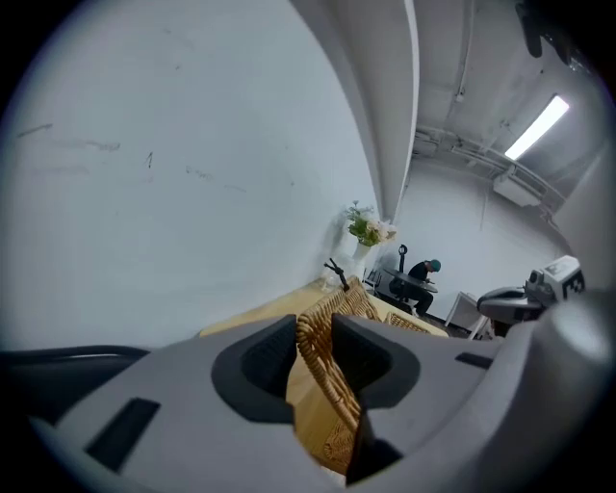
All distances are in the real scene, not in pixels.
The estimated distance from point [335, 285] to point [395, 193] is 1202 millimetres.
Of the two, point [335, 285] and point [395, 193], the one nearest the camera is point [335, 285].
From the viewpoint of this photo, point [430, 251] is 2459 millimetres away.
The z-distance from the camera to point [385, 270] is 1815 millimetres.
